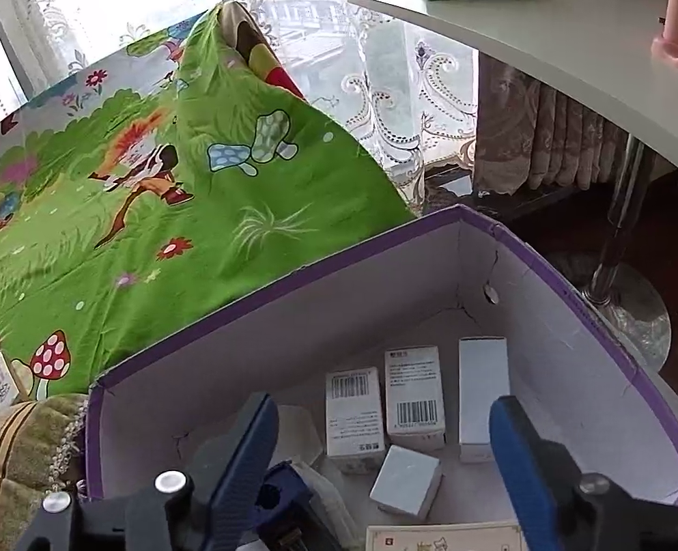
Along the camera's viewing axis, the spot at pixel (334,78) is 767 millimeters out.
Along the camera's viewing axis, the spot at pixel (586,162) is 939 millimeters out.
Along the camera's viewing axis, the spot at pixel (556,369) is 257 millimeters out.
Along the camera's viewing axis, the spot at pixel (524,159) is 960 millimeters out.
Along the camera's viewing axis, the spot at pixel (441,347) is 342 millimeters out.
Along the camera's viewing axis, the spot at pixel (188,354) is 278 millimeters out.
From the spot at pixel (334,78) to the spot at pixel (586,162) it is 685 millimeters.
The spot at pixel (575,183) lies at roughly 1011 millimeters from the camera.
